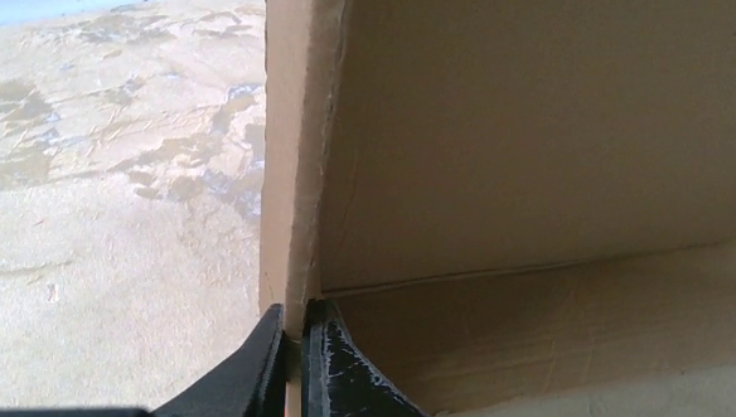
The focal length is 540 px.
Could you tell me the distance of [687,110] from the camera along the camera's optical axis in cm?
17.0

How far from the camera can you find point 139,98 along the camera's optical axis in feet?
1.064

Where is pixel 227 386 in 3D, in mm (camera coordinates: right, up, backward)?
(-24, -30, -89)

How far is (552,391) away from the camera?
0.735ft

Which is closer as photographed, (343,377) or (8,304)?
(343,377)

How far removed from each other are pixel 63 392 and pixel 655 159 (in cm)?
23.1

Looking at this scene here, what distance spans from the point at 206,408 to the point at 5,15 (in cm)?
42.6

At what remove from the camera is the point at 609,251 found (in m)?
0.245

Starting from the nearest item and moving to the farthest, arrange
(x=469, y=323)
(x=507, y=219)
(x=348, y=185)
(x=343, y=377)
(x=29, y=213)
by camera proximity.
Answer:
1. (x=343, y=377)
2. (x=348, y=185)
3. (x=507, y=219)
4. (x=469, y=323)
5. (x=29, y=213)

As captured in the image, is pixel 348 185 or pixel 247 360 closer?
pixel 247 360

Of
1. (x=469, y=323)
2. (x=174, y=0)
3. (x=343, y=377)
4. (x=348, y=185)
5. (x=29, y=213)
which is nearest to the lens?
(x=343, y=377)

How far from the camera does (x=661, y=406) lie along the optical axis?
222mm

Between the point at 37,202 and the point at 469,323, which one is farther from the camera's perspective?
the point at 37,202

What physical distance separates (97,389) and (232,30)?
274mm

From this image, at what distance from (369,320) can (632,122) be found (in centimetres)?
11.1

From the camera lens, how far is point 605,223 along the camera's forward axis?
22.3cm

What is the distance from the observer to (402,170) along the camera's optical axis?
0.159 m

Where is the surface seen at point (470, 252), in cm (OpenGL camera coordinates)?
(3.9, -1.7, -21.3)

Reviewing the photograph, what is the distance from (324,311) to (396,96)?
57mm

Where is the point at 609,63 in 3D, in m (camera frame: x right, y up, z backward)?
(0.062, 0.038, -0.145)

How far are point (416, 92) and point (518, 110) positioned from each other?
1.30 inches

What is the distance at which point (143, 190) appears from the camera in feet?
0.893

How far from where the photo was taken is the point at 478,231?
20.1 cm
